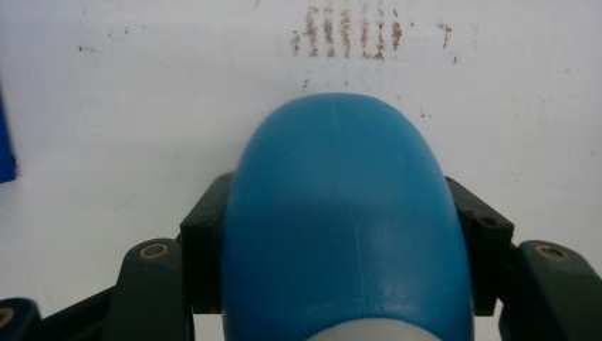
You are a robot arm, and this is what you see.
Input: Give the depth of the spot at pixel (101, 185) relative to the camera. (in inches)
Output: 8.5 in
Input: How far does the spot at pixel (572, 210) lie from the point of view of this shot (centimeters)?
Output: 23.5 cm
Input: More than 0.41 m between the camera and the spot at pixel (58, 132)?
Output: no
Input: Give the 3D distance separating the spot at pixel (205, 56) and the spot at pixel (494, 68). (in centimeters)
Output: 19.5 cm
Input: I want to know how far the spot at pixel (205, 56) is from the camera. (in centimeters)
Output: 20.0 cm
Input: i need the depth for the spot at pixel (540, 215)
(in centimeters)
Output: 23.4 cm
